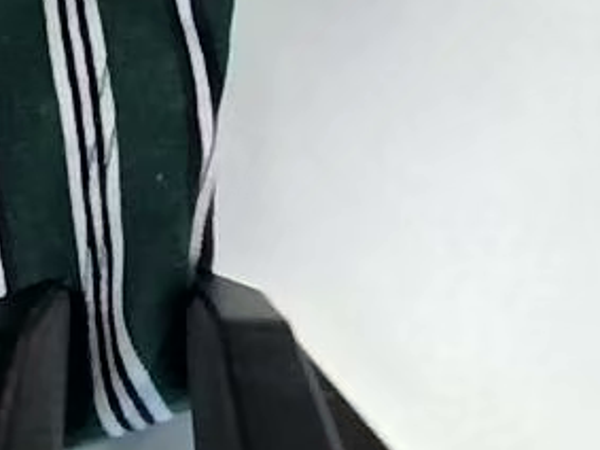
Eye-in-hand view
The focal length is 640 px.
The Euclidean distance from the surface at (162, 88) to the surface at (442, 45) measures 2.0 in.
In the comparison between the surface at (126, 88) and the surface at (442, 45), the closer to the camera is the surface at (126, 88).
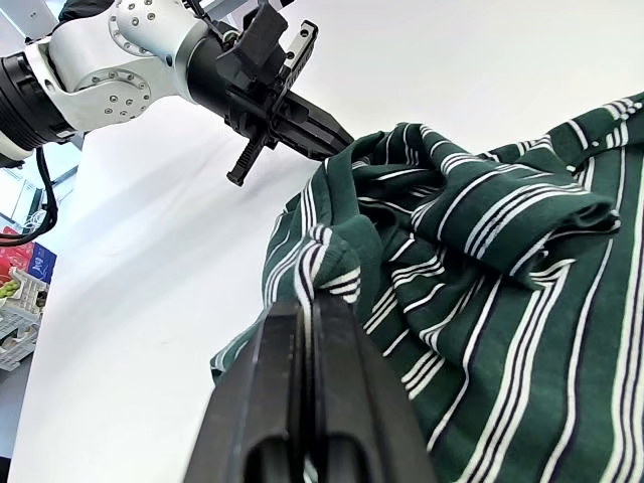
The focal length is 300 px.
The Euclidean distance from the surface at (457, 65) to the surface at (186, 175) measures 11.7 in.
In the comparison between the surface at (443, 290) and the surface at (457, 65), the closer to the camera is the surface at (443, 290).
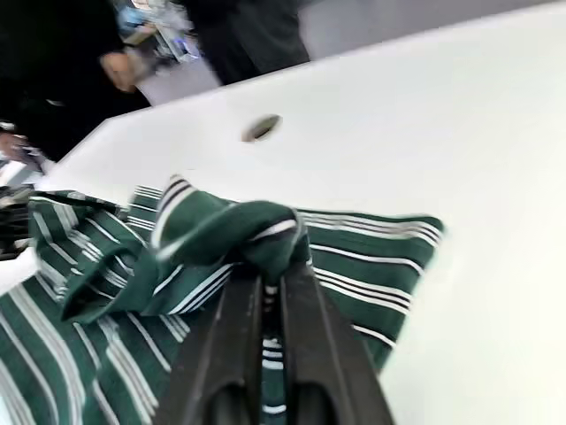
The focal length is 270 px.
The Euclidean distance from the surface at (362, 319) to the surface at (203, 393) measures 4.5 in.
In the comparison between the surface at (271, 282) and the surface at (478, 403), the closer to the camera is the surface at (271, 282).
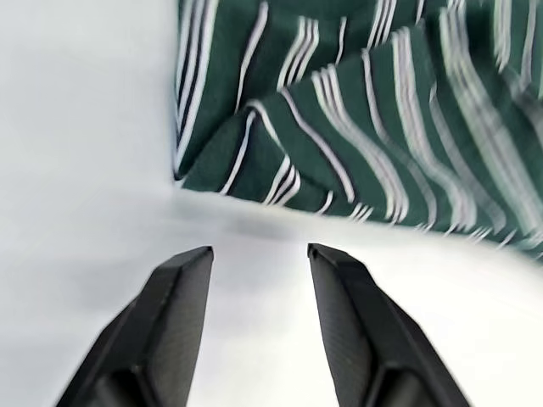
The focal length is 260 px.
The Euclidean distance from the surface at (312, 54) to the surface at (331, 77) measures 0.6 in.
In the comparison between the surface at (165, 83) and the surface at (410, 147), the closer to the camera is the surface at (165, 83).
